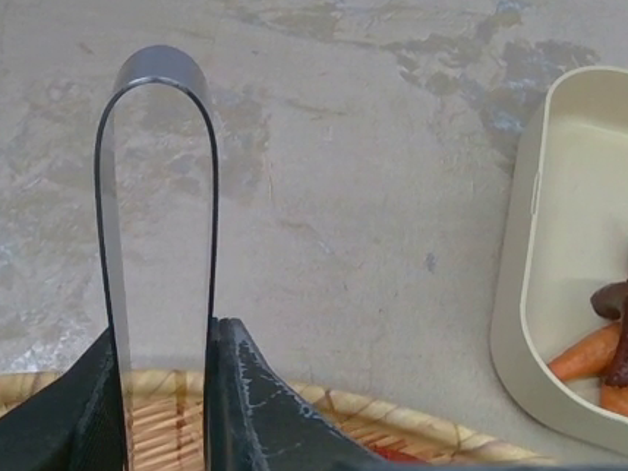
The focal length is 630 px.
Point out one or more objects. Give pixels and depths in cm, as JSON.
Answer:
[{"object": "lunch box", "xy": [608, 148], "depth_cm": 37.5}]

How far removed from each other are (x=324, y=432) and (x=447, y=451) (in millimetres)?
164

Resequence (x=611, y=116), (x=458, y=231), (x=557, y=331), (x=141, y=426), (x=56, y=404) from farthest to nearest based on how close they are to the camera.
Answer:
(x=611, y=116), (x=458, y=231), (x=557, y=331), (x=141, y=426), (x=56, y=404)

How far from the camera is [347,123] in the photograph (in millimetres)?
367

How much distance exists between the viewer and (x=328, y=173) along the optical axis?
0.348 metres

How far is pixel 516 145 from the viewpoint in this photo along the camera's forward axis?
375 mm

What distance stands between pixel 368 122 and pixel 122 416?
0.282 meters

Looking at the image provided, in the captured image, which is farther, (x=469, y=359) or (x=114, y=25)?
(x=114, y=25)

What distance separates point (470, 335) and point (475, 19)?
0.718 feet

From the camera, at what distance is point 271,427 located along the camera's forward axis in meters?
0.088

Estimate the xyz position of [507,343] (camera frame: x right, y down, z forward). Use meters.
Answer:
(0.081, 0.046, 0.287)

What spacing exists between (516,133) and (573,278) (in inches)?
3.67

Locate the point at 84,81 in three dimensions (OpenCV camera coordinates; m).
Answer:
(-0.136, -0.092, 0.356)

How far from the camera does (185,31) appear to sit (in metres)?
0.386

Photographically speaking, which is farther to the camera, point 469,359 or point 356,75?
point 356,75

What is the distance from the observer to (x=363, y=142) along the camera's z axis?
361 mm

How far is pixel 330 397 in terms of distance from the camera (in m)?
0.246

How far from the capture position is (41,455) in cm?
7.0
